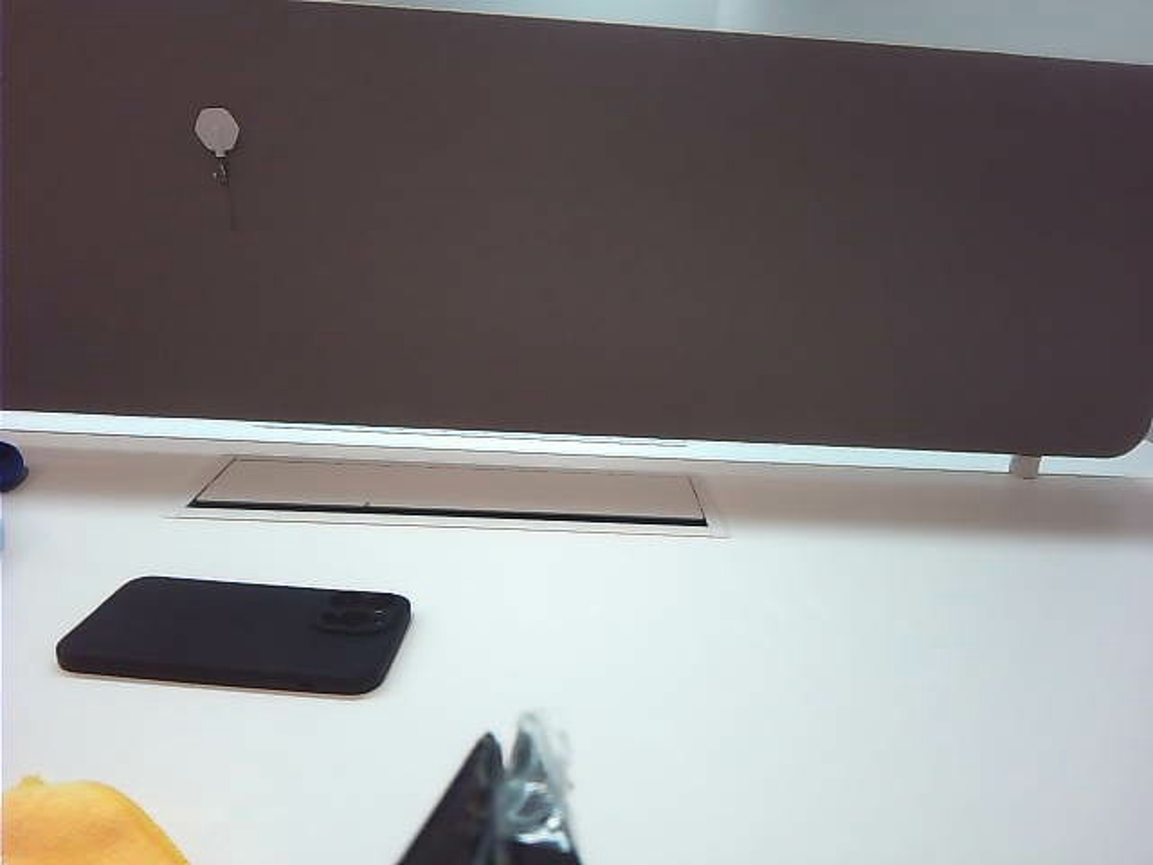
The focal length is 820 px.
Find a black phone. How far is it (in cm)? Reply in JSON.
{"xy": [170, 629], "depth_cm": 42.7}
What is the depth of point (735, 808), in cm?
34.6
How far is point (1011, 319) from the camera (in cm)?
69.2
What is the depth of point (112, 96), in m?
0.600
